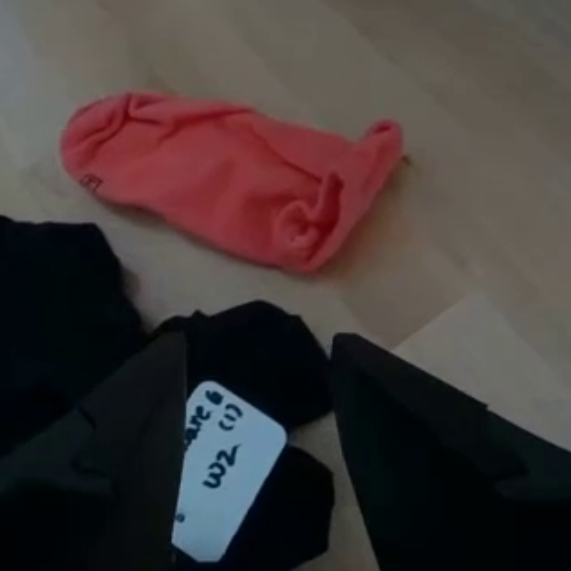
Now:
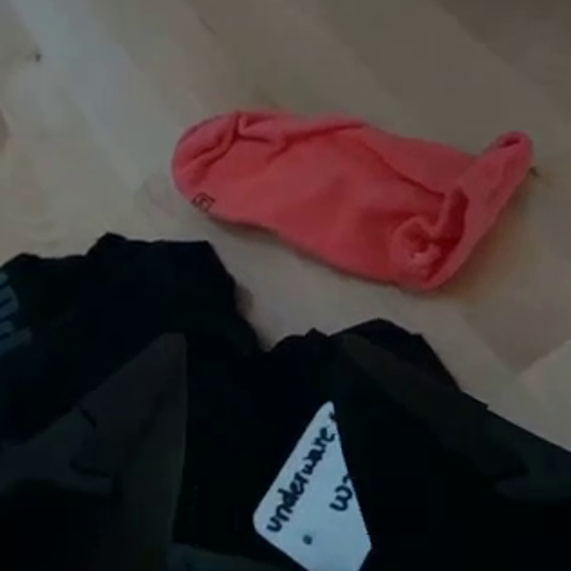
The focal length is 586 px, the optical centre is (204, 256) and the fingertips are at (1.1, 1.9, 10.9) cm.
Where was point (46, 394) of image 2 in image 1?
out of view
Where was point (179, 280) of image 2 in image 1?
[66, 263]
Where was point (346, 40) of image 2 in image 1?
[238, 28]
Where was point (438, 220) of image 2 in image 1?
[316, 203]
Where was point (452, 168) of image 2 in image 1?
[330, 154]
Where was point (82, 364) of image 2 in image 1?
out of view
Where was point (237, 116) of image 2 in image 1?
[128, 98]
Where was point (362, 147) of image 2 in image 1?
[249, 132]
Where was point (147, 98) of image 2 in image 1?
[38, 76]
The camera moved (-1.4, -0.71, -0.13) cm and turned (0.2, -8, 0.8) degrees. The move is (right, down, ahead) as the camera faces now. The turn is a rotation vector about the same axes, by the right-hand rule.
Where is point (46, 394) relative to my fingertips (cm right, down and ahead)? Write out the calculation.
In image 1: out of view, so can't triangulate
Depth by eye: about 24.0 cm
Right of the camera = (x - centre x) * depth / focal length = (46 - 204) * 24.0 / 586 = -6.5 cm
Down from the camera = (y - centre y) * depth / focal length = (394 - 256) * 24.0 / 586 = 5.7 cm
From the fingertips = (right, down, depth) - fingertips = (-6.5, 5.7, 24.0) - (1.1, 1.9, 10.9) = (-7.6, 3.8, 13.1) cm
If I closed now, would that point be between the fingertips? no
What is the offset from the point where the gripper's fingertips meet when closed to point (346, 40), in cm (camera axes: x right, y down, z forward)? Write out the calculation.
In image 1: (238, 28)
Lens distortion: small
With the camera's turn undone = (238, 28) rotated by (-0.2, 8, -0.8) degrees = (318, 25)
Parallax in x = 318 - 346 = -28 px
Pixels from centre = 318 - 204 = 114 px
Depth = (focal length * move right - pixels from centre * move ahead) / parallax = (586 * (-1.4) - 114 * (-0.13)) / (-28) = (-820.4 - (-14.82)) / (-28) = -805.58 / (-28) = 28.8 cm
Right of the camera = (x - centre x) * depth / focal length = (346 - 204) * 28.8 / 586 = 7.0 cm
Down from the camera = (y - centre y) * depth / focal length = (40 - 256) * 28.8 / 586 = -10.6 cm
From the fingertips = (right, down, depth) - fingertips = (7.0, -10.6, 28.8) - (1.1, 1.9, 10.9) = (5.9, -12.5, 17.9) cm
If I closed now, would that point be between the fingertips? no
